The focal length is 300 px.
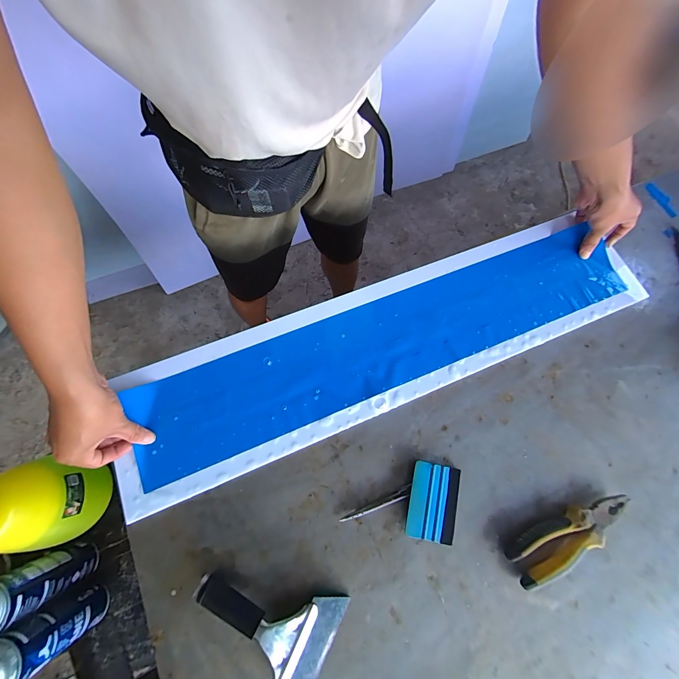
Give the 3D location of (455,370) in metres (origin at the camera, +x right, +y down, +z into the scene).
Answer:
(0.185, 0.049, 0.480)

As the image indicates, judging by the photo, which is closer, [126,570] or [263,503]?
[263,503]

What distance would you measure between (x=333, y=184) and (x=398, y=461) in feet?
1.572

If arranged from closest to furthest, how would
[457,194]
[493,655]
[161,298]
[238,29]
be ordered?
[238,29] → [493,655] → [161,298] → [457,194]

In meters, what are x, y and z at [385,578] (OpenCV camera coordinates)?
(0.061, 0.317, 0.400)

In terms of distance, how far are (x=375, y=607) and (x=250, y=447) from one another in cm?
26.3

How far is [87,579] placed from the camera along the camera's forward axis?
0.499 m

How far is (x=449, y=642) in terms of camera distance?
0.379 metres

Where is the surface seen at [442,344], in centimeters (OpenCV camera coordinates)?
(16.8, 0.8, 48.8)

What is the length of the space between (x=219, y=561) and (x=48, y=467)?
0.301 metres

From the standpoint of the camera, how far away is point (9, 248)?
0.262 metres

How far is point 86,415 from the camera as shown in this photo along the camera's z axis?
33.5cm

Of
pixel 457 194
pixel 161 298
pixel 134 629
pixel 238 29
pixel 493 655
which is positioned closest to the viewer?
pixel 238 29

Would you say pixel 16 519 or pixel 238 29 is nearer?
pixel 238 29

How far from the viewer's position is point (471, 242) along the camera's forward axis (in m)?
1.384

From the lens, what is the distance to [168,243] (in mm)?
1246

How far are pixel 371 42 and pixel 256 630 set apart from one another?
0.615 meters

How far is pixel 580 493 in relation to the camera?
436 millimetres

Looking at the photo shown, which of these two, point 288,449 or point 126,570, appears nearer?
point 288,449

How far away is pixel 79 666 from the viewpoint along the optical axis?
47.6 centimetres

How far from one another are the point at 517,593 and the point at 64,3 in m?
0.703

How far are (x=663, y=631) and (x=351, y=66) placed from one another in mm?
775

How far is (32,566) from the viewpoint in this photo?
433 mm
